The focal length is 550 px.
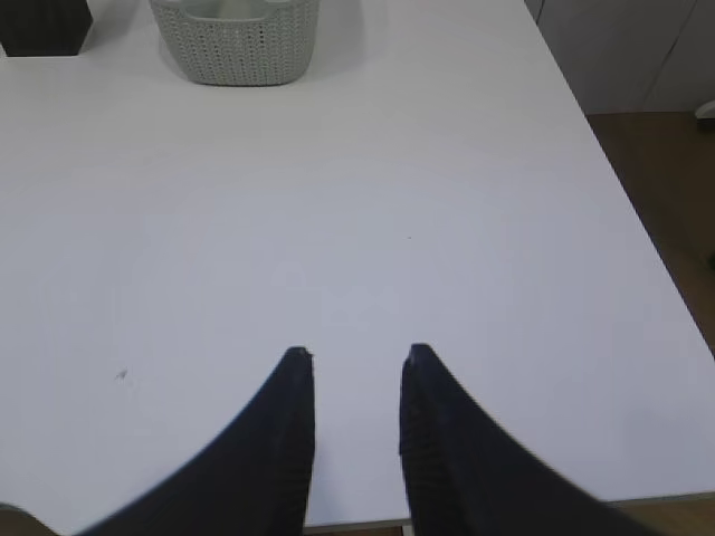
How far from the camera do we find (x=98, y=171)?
0.466 meters

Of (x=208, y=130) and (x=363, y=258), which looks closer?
(x=363, y=258)

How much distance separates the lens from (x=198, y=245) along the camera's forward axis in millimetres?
421

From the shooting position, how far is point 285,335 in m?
0.375

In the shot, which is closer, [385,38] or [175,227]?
[175,227]

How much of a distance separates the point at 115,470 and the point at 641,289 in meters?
0.372

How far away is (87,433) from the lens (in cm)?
33.1

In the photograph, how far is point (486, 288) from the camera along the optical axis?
1.322 feet

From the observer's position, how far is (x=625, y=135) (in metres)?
1.683

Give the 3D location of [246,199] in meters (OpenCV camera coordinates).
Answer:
(-0.093, -0.039, 0.452)

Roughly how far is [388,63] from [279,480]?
0.553 meters

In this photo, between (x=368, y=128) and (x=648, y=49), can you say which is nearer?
(x=368, y=128)

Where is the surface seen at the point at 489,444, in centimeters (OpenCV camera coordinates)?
(1.9, 2.9, 7.9)

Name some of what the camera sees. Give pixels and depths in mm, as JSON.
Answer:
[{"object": "wooden floor", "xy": [659, 190], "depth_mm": 1543}]

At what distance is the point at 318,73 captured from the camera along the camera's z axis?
564mm

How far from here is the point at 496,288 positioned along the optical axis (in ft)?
1.323

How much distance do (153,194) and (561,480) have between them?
434 millimetres
